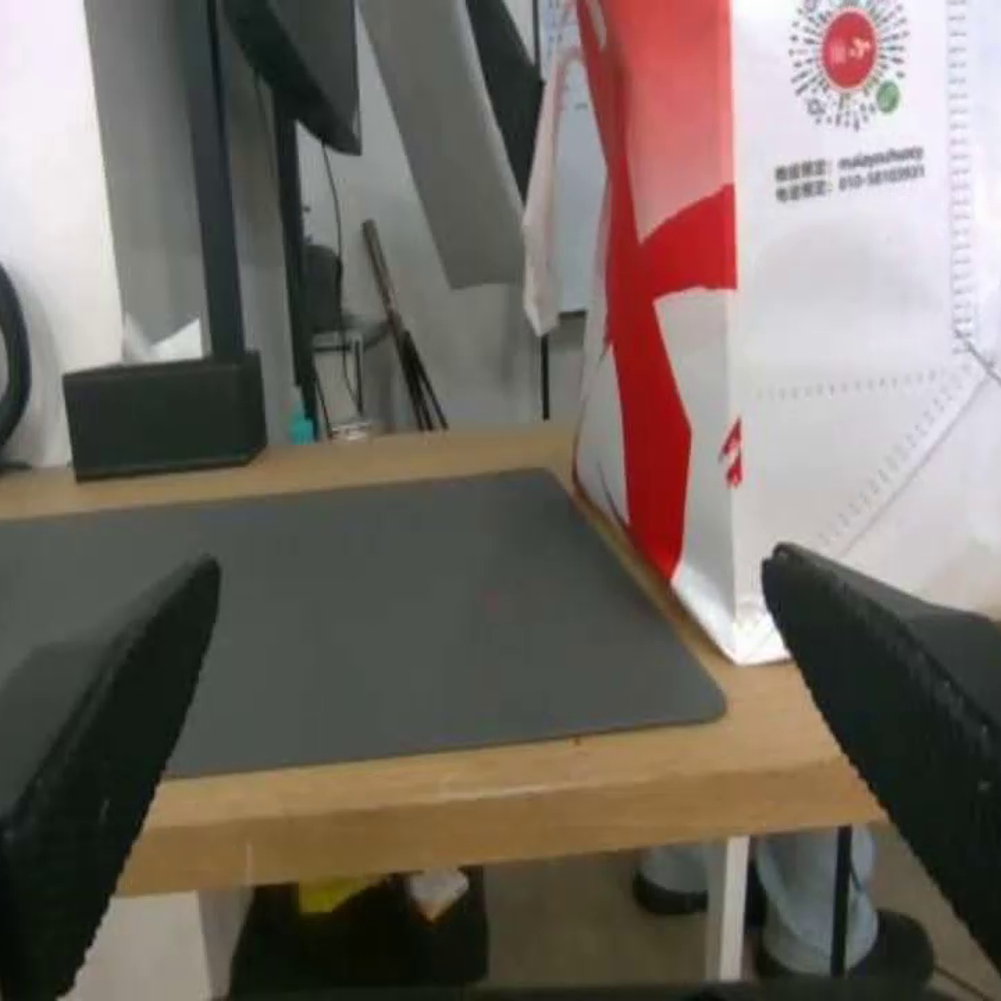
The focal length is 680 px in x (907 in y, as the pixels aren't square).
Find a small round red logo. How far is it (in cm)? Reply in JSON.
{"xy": [848, 46], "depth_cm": 27.2}
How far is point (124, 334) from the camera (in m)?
0.891
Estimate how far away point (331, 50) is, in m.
1.445
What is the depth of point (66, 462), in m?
0.932
